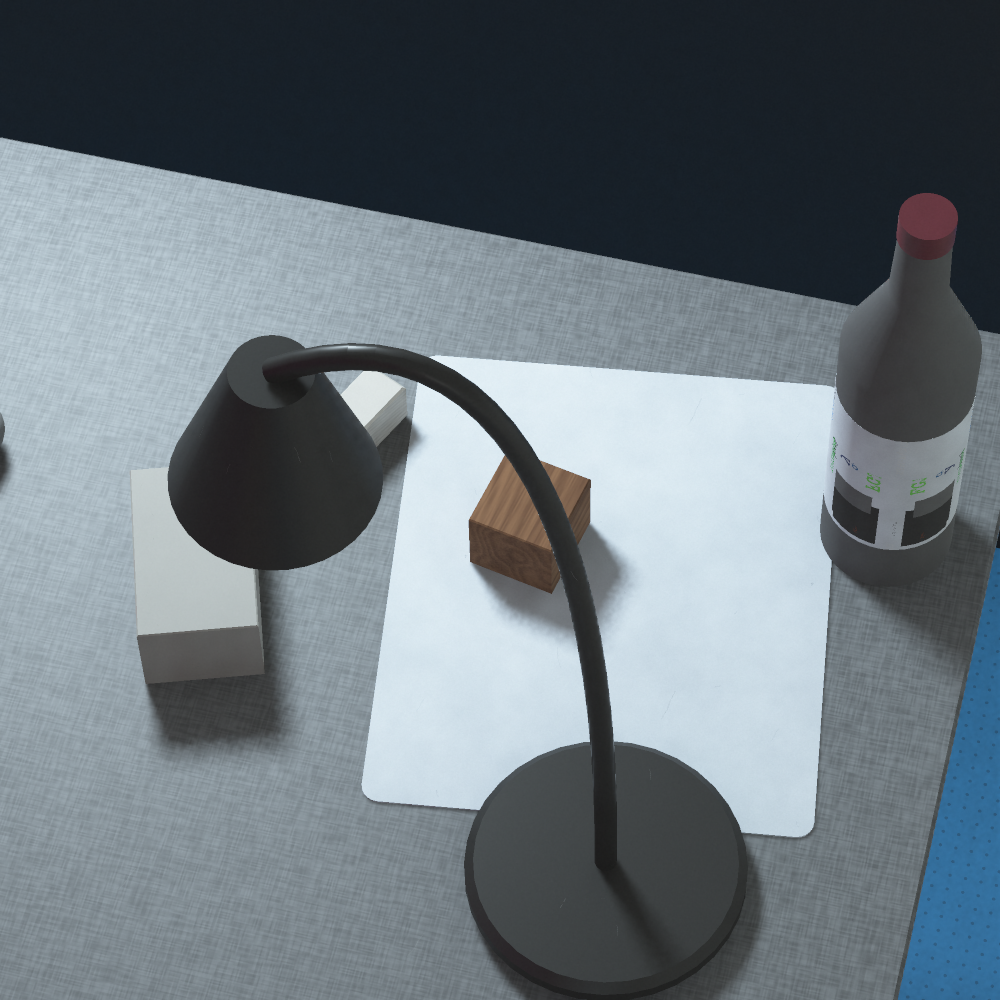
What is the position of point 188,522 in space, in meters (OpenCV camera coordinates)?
(-0.145, 0.010, 1.757)

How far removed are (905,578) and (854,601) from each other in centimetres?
3.2

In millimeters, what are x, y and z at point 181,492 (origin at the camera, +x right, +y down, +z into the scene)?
(-148, -4, 1757)

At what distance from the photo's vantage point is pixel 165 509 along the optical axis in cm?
212.5

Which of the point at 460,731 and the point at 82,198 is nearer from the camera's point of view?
the point at 460,731

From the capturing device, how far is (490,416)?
5.539 ft

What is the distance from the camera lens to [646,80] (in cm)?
253.9

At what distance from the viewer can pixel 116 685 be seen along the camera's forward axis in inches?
83.69

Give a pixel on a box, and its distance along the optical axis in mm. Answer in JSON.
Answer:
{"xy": [188, 596], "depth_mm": 2094}

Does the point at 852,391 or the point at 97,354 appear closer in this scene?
the point at 852,391

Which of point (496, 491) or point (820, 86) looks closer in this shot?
point (496, 491)

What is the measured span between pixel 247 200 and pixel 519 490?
29.9cm

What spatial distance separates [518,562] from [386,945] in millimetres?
241

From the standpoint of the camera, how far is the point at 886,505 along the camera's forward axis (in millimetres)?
2080

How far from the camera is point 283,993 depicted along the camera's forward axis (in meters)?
2.022

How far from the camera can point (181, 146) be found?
2737 millimetres

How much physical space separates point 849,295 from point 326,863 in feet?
2.588

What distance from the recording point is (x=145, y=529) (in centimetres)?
211.8
